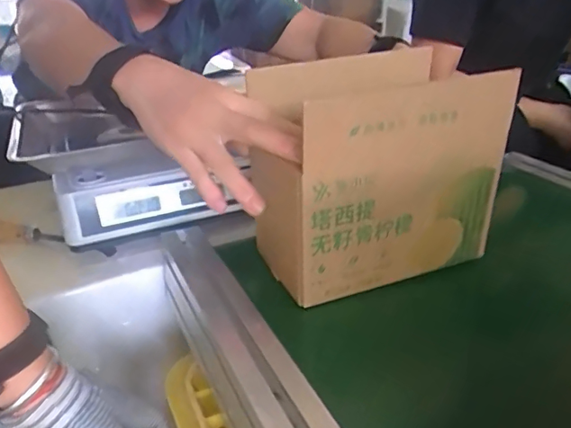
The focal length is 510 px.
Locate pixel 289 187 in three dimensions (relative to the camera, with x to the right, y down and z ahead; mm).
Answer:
(3, -20, 376)

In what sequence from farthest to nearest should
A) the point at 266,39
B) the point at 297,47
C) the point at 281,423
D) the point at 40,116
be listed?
the point at 297,47
the point at 266,39
the point at 40,116
the point at 281,423

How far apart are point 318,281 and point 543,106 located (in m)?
0.693

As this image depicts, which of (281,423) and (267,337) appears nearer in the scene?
(281,423)

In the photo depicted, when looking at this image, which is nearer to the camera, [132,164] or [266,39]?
[132,164]

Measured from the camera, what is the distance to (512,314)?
123.9 centimetres

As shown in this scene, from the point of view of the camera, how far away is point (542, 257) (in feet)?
3.549

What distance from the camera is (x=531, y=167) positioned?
0.644 metres

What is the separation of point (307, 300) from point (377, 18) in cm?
154.0

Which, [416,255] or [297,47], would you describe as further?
[297,47]

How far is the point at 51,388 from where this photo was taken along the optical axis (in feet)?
1.172

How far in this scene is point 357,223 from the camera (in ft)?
1.274

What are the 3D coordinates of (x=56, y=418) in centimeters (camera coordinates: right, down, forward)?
(-16.0, 14.3, 35.4)

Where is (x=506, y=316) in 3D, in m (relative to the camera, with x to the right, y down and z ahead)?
(0.546, 0.252, 1.254)

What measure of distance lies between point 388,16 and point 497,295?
1.007 metres

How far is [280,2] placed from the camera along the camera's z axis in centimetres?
81.9

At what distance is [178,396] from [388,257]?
0.212 meters

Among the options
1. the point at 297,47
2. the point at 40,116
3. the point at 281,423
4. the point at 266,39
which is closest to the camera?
the point at 281,423

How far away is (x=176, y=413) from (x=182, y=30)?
64.8 cm

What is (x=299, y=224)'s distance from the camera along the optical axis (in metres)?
0.375

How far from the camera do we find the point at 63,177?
1.850ft

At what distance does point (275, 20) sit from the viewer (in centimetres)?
82.1

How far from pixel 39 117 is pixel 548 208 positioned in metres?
0.869
